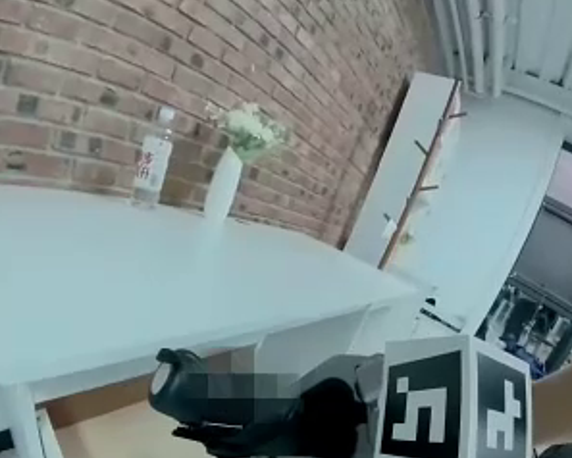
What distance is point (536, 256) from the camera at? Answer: 242.6 centimetres
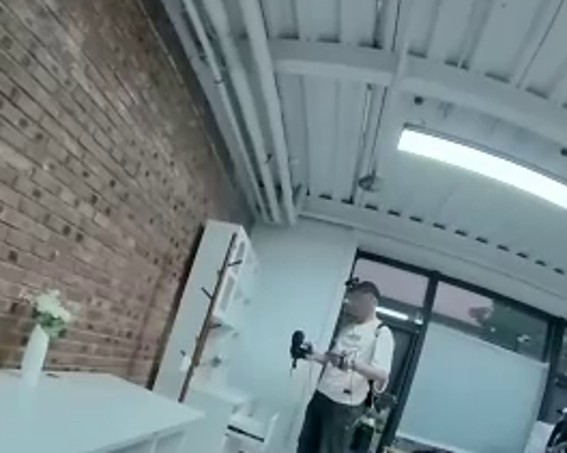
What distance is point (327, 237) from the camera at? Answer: 362.3 centimetres
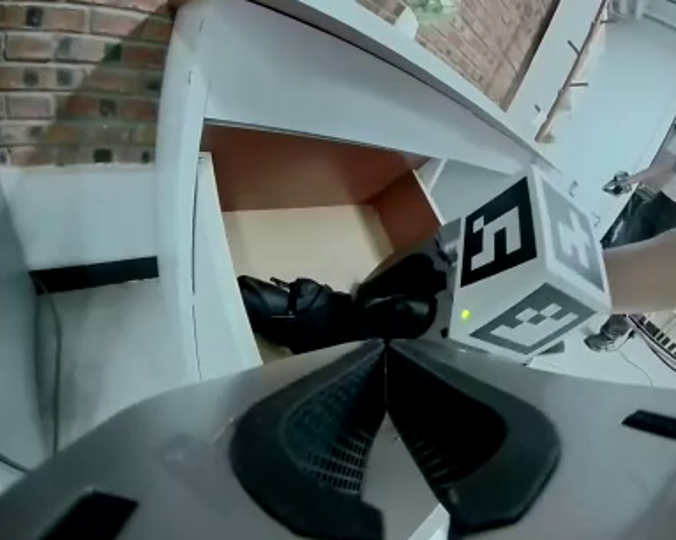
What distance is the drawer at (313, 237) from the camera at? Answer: 34.0 centimetres
